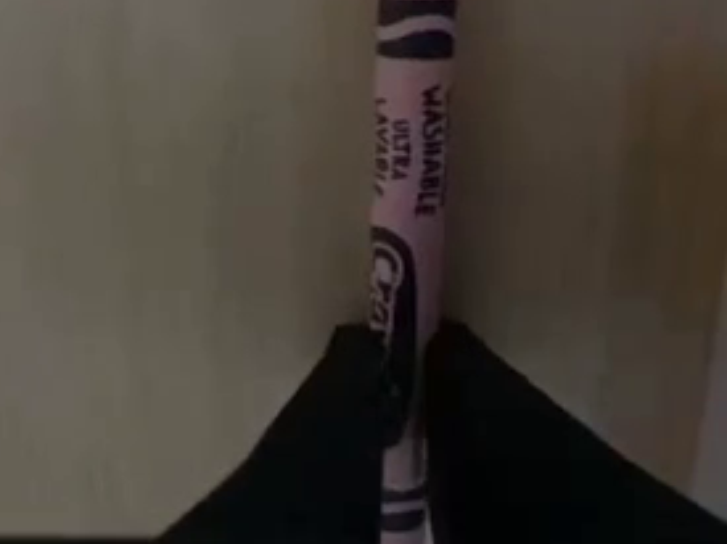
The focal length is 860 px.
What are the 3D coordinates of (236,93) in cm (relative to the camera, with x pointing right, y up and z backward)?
(-1.5, 2.0, -9.7)

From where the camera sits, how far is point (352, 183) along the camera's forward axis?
0.10m

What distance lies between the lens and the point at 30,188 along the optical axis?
0.331 ft

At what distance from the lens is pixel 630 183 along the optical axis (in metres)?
0.10

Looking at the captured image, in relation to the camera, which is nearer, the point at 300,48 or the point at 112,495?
the point at 300,48

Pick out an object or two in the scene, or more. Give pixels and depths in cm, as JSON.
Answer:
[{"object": "pink crayon", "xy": [411, 88], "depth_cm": 9.0}]

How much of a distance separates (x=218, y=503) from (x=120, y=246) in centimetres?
4.9

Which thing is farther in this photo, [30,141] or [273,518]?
[30,141]

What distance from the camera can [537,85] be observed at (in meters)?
0.10

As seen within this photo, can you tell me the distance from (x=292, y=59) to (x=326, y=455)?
0.05 metres

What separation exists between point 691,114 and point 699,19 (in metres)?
0.01

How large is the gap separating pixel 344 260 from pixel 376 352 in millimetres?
13

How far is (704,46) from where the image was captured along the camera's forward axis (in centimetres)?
9.4

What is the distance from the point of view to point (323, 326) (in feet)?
0.35

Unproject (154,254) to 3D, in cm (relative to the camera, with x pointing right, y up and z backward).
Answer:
(-2.6, 0.2, -10.4)

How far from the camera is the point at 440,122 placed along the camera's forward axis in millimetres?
92

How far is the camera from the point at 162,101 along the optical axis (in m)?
0.10

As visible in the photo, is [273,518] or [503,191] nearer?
[273,518]
